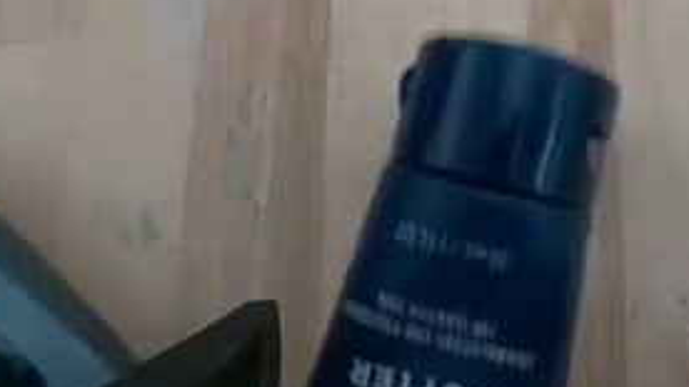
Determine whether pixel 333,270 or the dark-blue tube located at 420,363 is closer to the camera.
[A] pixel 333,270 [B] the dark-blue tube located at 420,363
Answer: B
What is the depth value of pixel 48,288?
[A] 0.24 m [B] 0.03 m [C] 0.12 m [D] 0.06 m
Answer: C
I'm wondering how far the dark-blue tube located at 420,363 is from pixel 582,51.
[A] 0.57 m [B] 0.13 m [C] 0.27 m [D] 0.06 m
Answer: D
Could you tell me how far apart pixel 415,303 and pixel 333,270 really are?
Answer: 0.03 m
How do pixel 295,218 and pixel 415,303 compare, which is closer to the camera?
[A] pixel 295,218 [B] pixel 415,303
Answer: B
